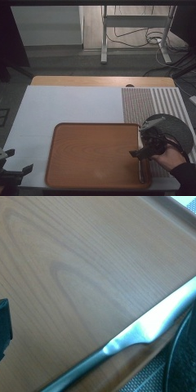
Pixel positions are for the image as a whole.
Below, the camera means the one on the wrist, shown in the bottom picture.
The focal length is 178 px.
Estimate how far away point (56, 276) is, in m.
0.168
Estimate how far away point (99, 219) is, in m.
0.180
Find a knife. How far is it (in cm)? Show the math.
Position in the image: (153, 323)
Opposite edges: (133, 323), (148, 342)
Size in the image = sqrt((148 - 133)**2 + (342 - 323)**2) = 24 px
Real size ~ 1.9 cm
Depth = focal length * real size / size in the image = 178 * 1.9 / 24 = 14.1 cm
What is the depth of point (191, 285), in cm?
14.6
